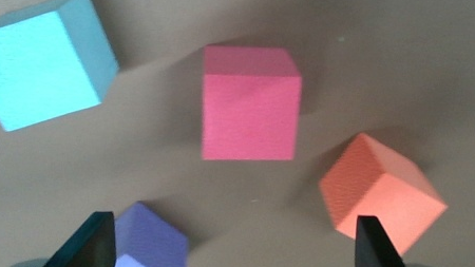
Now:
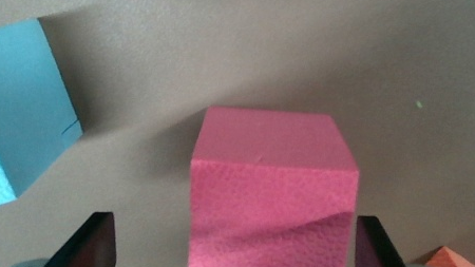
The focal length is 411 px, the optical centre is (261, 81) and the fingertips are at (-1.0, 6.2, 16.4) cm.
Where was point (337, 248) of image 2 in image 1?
[290, 123]
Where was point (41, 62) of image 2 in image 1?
[93, 21]
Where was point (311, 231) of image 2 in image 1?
[275, 113]
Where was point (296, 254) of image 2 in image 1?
[266, 127]
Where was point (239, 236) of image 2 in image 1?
[232, 118]
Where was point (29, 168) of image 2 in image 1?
[102, 86]
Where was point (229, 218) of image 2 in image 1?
[226, 107]
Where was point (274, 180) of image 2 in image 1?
[252, 84]
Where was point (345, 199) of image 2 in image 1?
[294, 94]
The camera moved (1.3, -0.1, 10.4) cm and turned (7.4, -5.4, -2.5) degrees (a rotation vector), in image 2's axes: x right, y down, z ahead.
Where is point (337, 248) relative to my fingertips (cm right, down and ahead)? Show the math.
Same point in image 1: (290, 123)
Lens distortion: small
Corrected for the turn = (290, 123) rotated by (-7.4, 5.4, 2.5) degrees = (327, 181)
Parallax in y = 181 - 248 = -67 px
Pixels from centre = 181 - 81 = 100 px
Depth = (focal length * move down - pixels from centre * move ahead) / parallax = (411 * (-0.1) - 100 * 10.4) / (-67) = (-41.1 - 1040) / (-67) = -1081.1 / (-67) = 16.1 cm
Right of the camera = (x - centre x) * depth / focal length = (337 - 261) * 16.1 / 411 = 3.0 cm
Down from the camera = (y - centre y) * depth / focal length = (248 - 81) * 16.1 / 411 = 6.5 cm
From the fingertips = (right, down, depth) - fingertips = (3.0, 6.5, 16.1) - (-1.0, 6.2, 16.4) = (4.0, 0.3, -0.3) cm
Between the fingers? maybe
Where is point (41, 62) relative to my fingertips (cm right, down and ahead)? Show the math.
Same point in image 1: (93, 21)
Lens distortion: small
Corrected for the turn = (93, 21) rotated by (-7.4, 5.4, 2.5) degrees = (140, 69)
Parallax in x = 140 - 41 = 99 px
Pixels from centre = 140 - 261 = -121 px
Depth = (focal length * move right - pixels from centre * move ahead) / parallax = (411 * 1.3 - (-121) * 10.4) / 99 = (534.3 - (-1258.4)) / 99 = 1792.7 / 99 = 18.1 cm
Right of the camera = (x - centre x) * depth / focal length = (41 - 261) * 18.1 / 411 = -9.7 cm
Down from the camera = (y - centre y) * depth / focal length = (62 - 81) * 18.1 / 411 = -0.8 cm
From the fingertips = (right, down, depth) - fingertips = (-9.7, -0.8, 18.1) - (-1.0, 6.2, 16.4) = (-8.7, -7.0, 1.7) cm
Between the fingers? no
